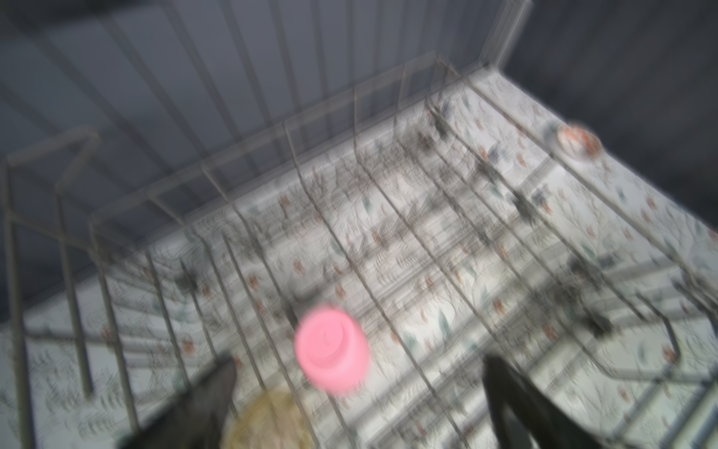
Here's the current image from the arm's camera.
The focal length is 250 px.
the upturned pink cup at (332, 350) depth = 22.9 cm.
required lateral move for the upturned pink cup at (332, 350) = Left.
